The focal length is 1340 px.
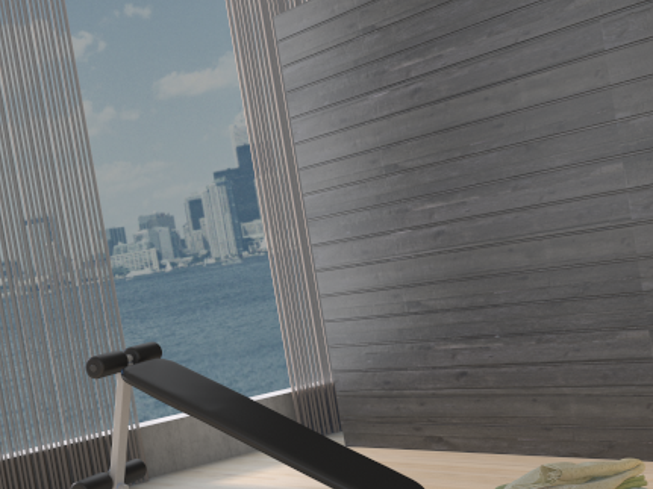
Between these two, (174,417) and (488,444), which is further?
(174,417)

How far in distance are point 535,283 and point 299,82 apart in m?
1.73

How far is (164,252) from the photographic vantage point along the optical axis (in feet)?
117

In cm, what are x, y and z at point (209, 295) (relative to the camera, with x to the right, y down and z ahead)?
(-310, 137, 3571)

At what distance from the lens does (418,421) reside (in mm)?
6191

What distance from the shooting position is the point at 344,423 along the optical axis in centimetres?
665

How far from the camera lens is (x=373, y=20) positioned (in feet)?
19.9

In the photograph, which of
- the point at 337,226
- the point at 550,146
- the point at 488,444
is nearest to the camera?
the point at 550,146

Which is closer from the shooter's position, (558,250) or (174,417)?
(558,250)

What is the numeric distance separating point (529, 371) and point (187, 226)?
3045cm

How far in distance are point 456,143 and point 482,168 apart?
0.59ft

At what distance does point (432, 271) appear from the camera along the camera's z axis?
598cm

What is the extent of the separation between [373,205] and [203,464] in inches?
64.7

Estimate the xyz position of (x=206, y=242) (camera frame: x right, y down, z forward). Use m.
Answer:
(-3.18, -0.04, 35.73)

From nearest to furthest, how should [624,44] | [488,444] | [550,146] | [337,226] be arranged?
[624,44] → [550,146] → [488,444] → [337,226]

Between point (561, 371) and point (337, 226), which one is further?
point (337, 226)

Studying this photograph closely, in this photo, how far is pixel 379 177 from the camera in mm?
6195

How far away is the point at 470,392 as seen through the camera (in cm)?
589

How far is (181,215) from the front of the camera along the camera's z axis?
1404 inches

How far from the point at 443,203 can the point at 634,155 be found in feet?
3.43

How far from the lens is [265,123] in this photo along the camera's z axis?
7167 millimetres

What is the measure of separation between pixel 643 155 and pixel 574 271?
0.56 metres

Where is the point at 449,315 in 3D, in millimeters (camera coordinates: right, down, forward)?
(527, 312, 5933)
